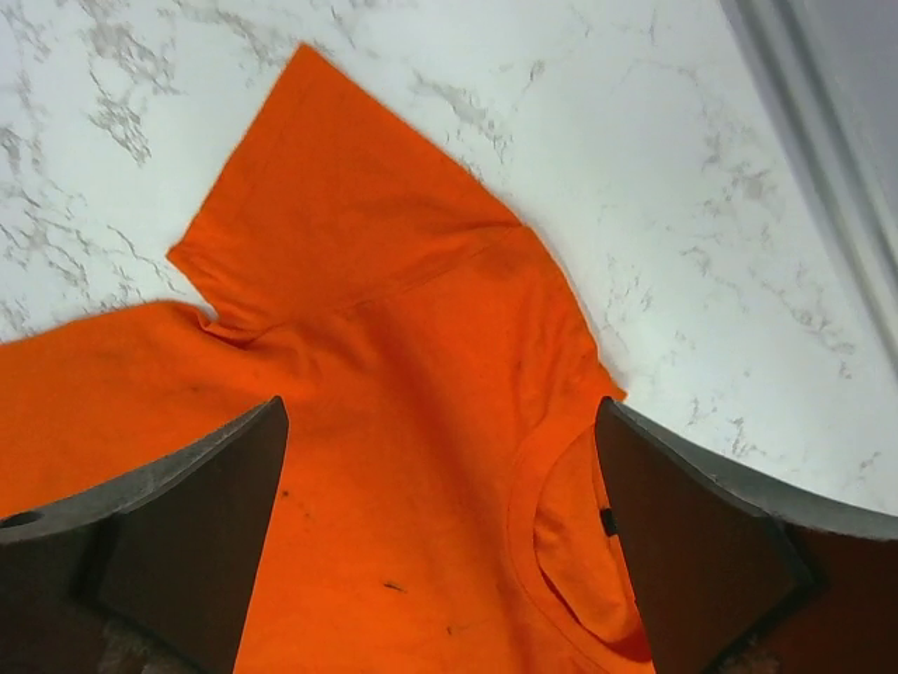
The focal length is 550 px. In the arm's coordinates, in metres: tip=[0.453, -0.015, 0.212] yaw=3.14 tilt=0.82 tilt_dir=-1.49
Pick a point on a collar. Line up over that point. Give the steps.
Collar: at (561, 520)
Spot straight below the gripper: (472, 358)
Error right in the picture ≈ 0.055 m
Error up in the picture ≈ -0.103 m
Picture right, in the arm's axes = (cos(yaw), sin(yaw)) = (cos(3.14), sin(3.14)) = (-1.000, 0.002)
Picture up, in the arm's axes = (-sin(yaw), cos(yaw)) = (-0.002, -1.000)
Move = error right × picture right + error up × picture up = 0.055 × (-1.000, 0.002) + (-0.103) × (-0.002, -1.000) = (-0.055, 0.103) m
Goal = tip + move = (0.453, -0.015) + (-0.055, 0.103) = (0.398, 0.088) m
Length of the move = √((-0.055)² + 0.103²) = 0.117 m
Lined up before moving (within 0.02 m)? 0.117 ≥ 0.02, so no
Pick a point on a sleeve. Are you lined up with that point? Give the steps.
Sleeve: at (337, 197)
Spot straight below the gripper: (472, 358)
Error right in the picture ≈ -0.084 m
Error up in the picture ≈ 0.101 m
Picture right, in the arm's axes = (cos(yaw), sin(yaw)) = (cos(3.14), sin(3.14)) = (-1.000, 0.002)
Picture up, in the arm's axes = (-sin(yaw), cos(yaw)) = (-0.002, -1.000)
Move = error right × picture right + error up × picture up = -0.084 × (-1.000, 0.002) + 0.101 × (-0.002, -1.000) = (0.084, -0.101) m
Goal = tip + move = (0.453, -0.015) + (0.084, -0.101) = (0.537, -0.116) m
Length of the move = √(0.084² + (-0.101)²) = 0.131 m
Lined up (within 0.02 m)? 0.131 ≥ 0.02, so no
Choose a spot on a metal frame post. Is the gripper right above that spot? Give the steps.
Metal frame post: at (814, 127)
Spot straight below the gripper: (472, 358)
Error right in the picture ≈ 0.208 m
Error up in the picture ≈ 0.137 m
Picture right, in the arm's axes = (cos(yaw), sin(yaw)) = (cos(3.14), sin(3.14)) = (-1.000, 0.002)
Picture up, in the arm's axes = (-sin(yaw), cos(yaw)) = (-0.002, -1.000)
Move = error right × picture right + error up × picture up = 0.208 × (-1.000, 0.002) + 0.137 × (-0.002, -1.000) = (-0.208, -0.137) m
Goal = tip + move = (0.453, -0.015) + (-0.208, -0.137) = (0.245, -0.152) m
Length of the move = √((-0.208)² + (-0.137)²) = 0.249 m
Lined up (within 0.02 m)? 0.249 ≥ 0.02, so no
